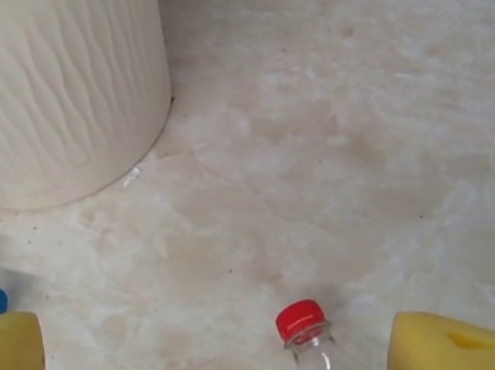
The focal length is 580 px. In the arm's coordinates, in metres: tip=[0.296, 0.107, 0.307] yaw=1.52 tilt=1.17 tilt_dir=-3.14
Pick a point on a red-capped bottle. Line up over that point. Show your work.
Red-capped bottle: at (309, 351)
Where the gripper would land: below the picture
Offset right in the picture ≈ 0.024 m
Offset up in the picture ≈ 0.092 m
Picture right, in the arm's axes = (cos(yaw), sin(yaw)) = (cos(1.52), sin(1.52)) = (0.051, 0.999)
Picture up, in the arm's axes = (-sin(yaw), cos(yaw)) = (-0.999, 0.051)
Move = offset right × picture right + offset up × picture up = 0.024 × (0.051, 0.999) + 0.092 × (-0.999, 0.051) = (-0.091, 0.029) m
Goal = tip + move = (0.296, 0.107) + (-0.091, 0.029) = (0.205, 0.136) m
Length of the move = √((-0.091)² + 0.029²) = 0.096 m
Lined up before the move (within 0.02 m)? 0.096 ≥ 0.02, so no
